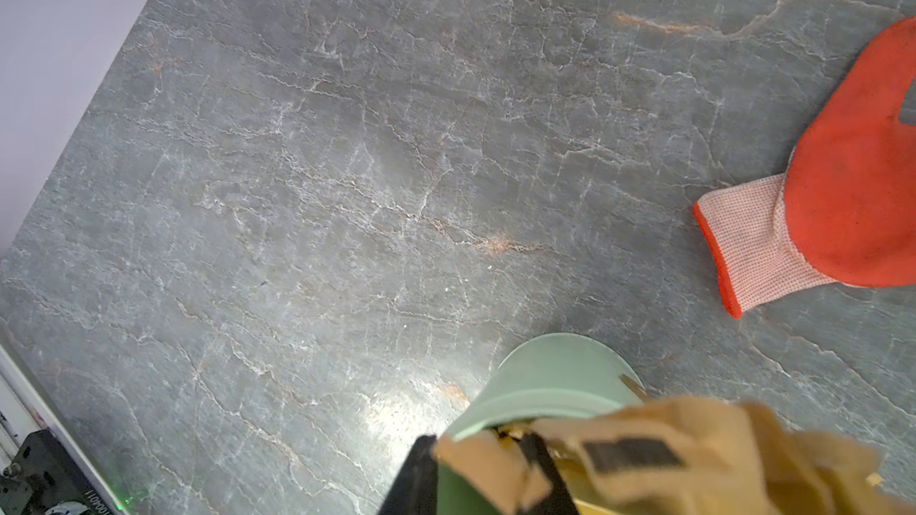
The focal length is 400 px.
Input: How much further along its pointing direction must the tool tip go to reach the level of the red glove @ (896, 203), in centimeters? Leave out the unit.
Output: 13.8
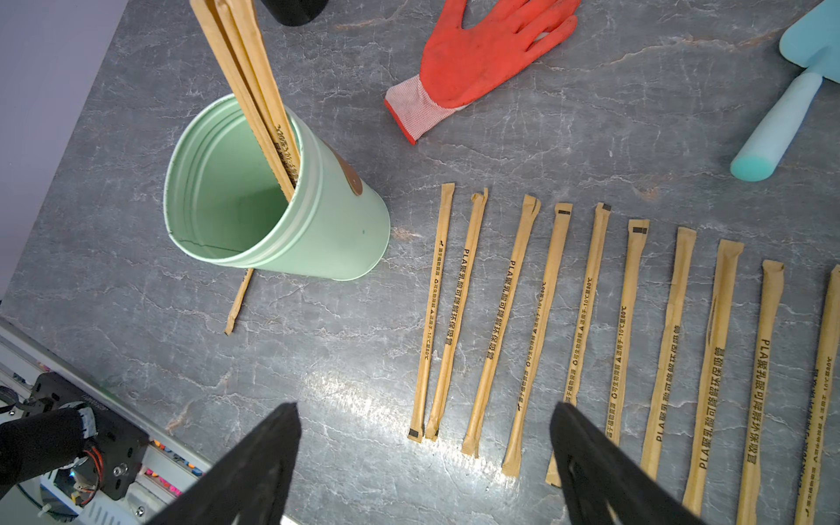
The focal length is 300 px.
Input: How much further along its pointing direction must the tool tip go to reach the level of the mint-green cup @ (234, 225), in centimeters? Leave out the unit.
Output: 14.4
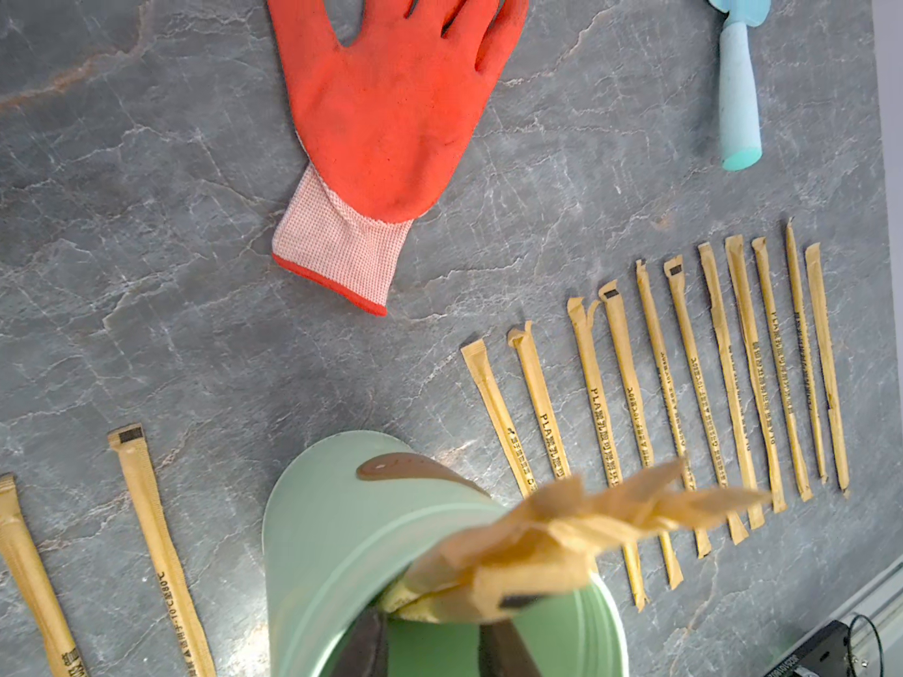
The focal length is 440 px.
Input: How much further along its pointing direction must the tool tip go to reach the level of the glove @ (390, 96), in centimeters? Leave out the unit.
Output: 22.2
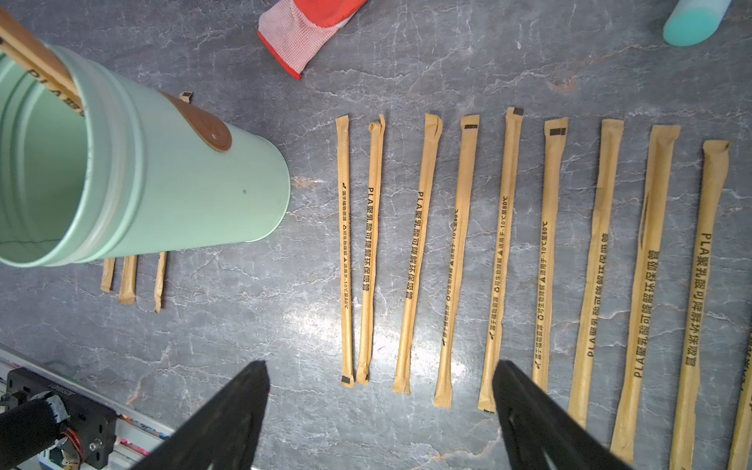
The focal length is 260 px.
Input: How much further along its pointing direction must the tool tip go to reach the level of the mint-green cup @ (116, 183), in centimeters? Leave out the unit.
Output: 5.8
